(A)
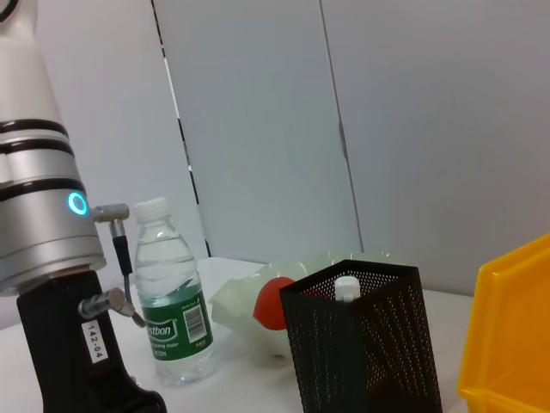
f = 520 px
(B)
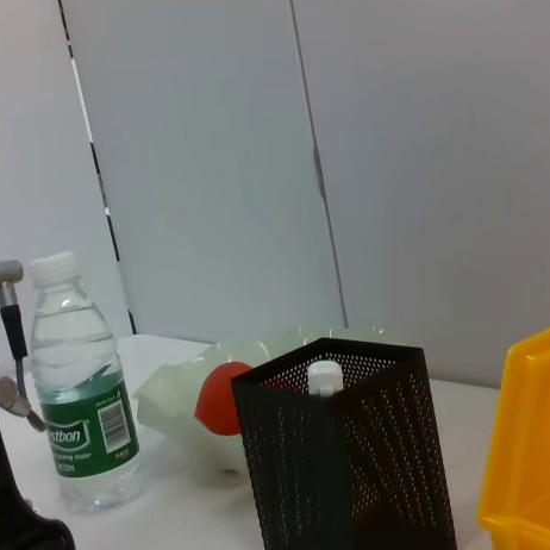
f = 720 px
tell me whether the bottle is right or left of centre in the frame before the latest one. Left.
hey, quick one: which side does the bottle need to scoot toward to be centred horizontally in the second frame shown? Right.
